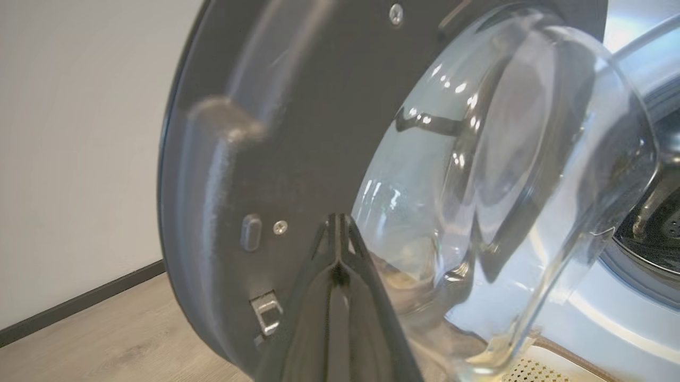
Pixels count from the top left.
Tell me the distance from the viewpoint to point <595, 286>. 15.1 in
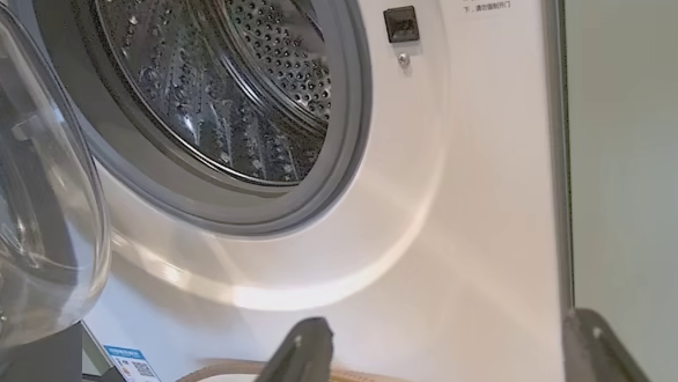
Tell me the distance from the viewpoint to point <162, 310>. 26.1 in
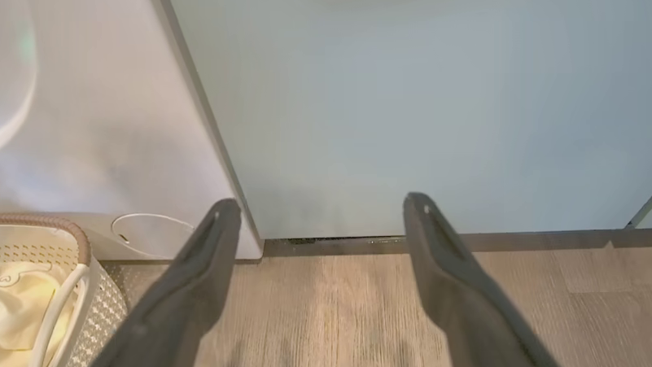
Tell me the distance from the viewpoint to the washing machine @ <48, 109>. 11.9 in
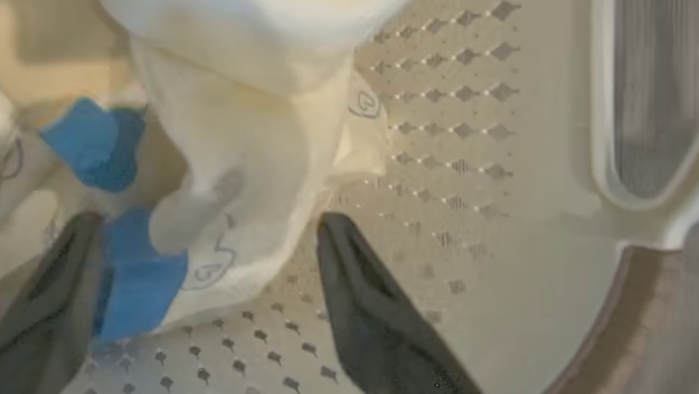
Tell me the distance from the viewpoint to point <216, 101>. 5.1 in
